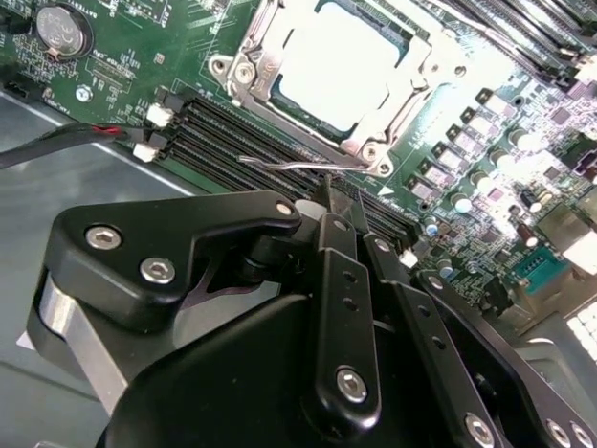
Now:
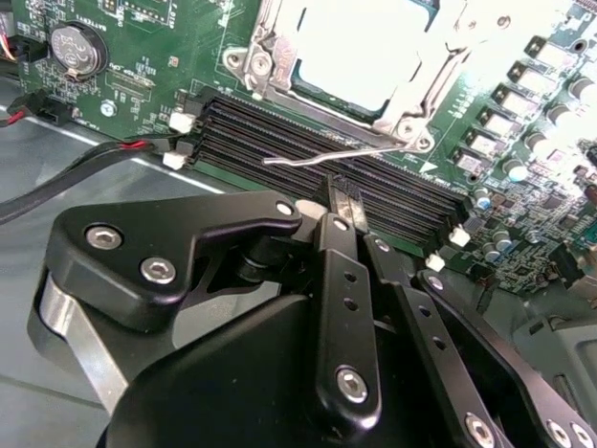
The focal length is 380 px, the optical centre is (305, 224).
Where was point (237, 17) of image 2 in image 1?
[228, 28]
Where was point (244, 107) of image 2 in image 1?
[222, 112]
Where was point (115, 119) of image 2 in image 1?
[88, 105]
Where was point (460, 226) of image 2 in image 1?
[410, 249]
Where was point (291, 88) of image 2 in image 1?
[269, 100]
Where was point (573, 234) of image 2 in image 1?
[505, 268]
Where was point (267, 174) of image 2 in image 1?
[232, 179]
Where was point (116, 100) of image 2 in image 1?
[93, 86]
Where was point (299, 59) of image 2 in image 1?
[281, 74]
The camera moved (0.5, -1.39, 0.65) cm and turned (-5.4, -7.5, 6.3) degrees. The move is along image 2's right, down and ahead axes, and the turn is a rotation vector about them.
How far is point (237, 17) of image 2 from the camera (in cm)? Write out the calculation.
Same point in image 1: (228, 28)
Lens distortion: small
Without the rotation = (228, 28) rotated by (5.4, 7.5, -6.3) degrees = (252, -7)
Disparity in y = -7 - 17 = -24 px
Pixels from centre = -7 - 224 = -231 px
Depth = (focal length · move down - pixels from centre · move ahead) / disparity = (380 · (-1.39) - (-231) · 0.65) / (-24) = (-528.2 - (-150.15)) / (-24) = -378.05 / (-24) = 15.8 cm
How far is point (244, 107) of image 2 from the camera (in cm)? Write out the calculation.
Same point in image 1: (222, 112)
Lens distortion: small
Without the rotation = (222, 112) rotated by (5.4, 7.5, -6.3) degrees = (257, 82)
Disparity in y = 82 - 107 = -25 px
Pixels from centre = 82 - 224 = -142 px
Depth = (focal length · move down - pixels from centre · move ahead) / disparity = (380 · (-1.39) - (-142) · 0.65) / (-25) = (-528.2 - (-92.3)) / (-25) = -435.9 / (-25) = 17.4 cm
